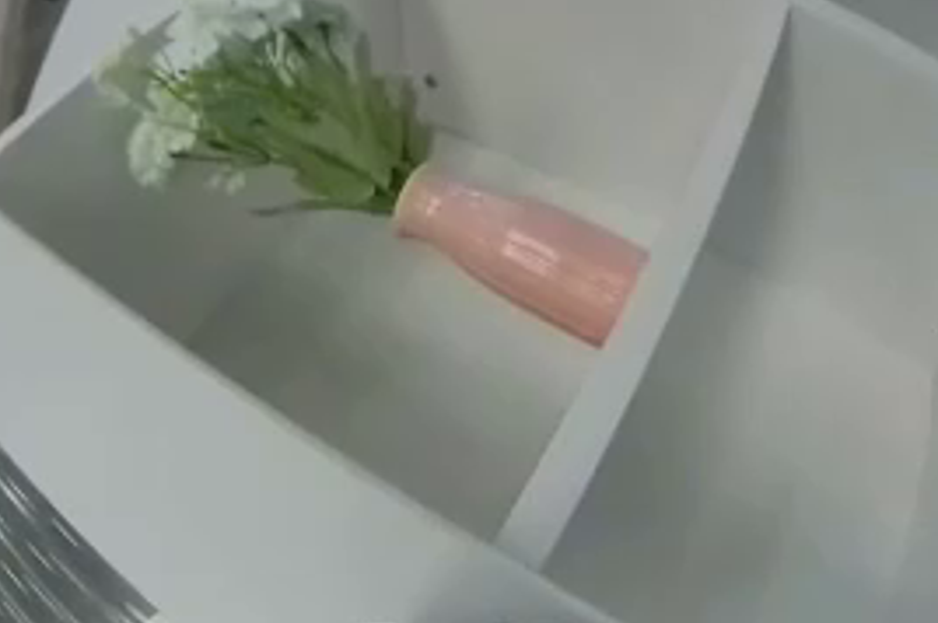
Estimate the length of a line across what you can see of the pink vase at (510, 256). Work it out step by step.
Physical size ≈ 5.0 cm
Edges: (494, 289), (538, 201)
Apparent size = sqrt((538 - 494)^2 + (289 - 201)^2) = 98 px
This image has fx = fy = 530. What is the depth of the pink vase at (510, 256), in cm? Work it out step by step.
Depth = focal length * physical size / apparent size = 530 * 5.0 / 98 = 27.0 cm
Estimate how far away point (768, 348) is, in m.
0.419
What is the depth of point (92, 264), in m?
0.295
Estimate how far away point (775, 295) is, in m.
0.442
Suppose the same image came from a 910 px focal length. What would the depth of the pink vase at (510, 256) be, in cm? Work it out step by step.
Depth = focal length * physical size / apparent size = 910 * 5.0 / 98 = 46.4 cm
